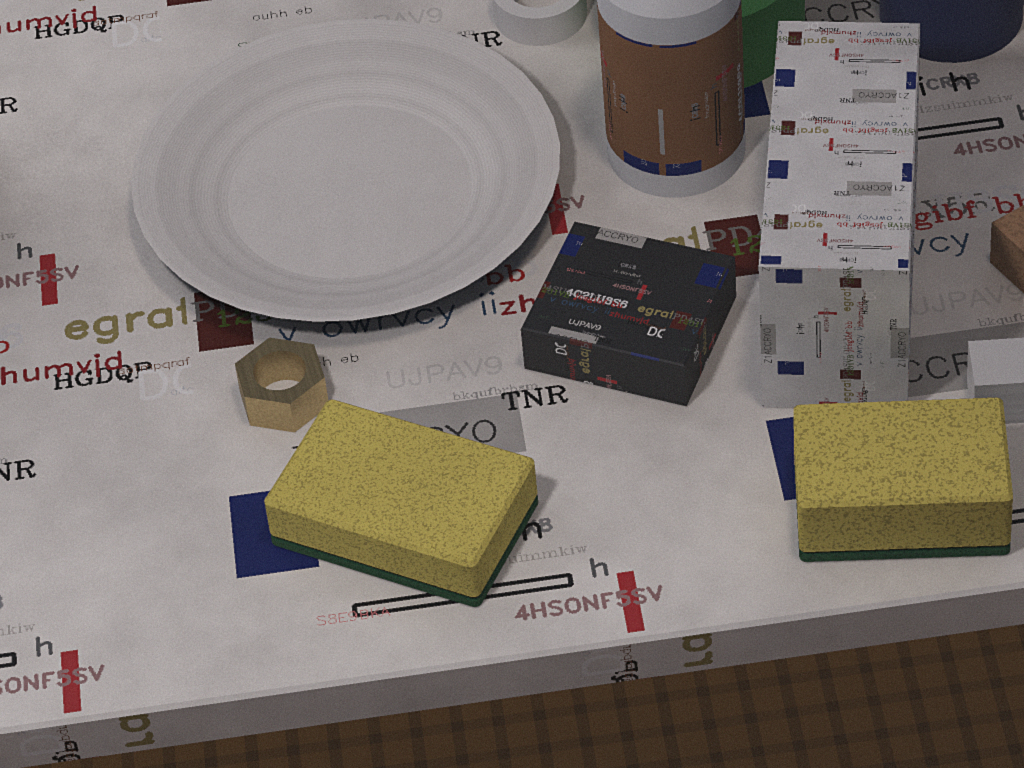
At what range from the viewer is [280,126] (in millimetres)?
1832

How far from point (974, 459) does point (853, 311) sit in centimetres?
8.8

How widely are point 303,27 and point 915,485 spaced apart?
44.5cm

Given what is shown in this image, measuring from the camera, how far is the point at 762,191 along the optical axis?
1.783m

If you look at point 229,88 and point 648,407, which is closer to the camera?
point 648,407

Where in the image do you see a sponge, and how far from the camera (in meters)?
[402, 502], 1.623 meters

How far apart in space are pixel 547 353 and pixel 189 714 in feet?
0.808

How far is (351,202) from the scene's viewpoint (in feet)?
5.878

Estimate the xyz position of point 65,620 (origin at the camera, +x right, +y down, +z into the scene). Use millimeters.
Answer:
(-201, 106, 1631)

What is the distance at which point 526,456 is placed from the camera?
1638mm

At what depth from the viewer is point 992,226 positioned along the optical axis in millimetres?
1720

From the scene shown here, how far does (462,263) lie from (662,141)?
0.114 m

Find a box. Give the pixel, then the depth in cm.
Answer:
(839, 214), 163.5 cm

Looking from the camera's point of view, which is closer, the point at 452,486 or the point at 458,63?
the point at 452,486

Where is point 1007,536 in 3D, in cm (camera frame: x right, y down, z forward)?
(22.0, 6.8, 160.8)

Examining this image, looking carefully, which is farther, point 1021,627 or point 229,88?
point 1021,627

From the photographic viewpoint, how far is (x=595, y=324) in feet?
5.546

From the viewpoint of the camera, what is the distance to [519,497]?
162.9cm

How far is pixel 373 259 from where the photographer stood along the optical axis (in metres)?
1.764
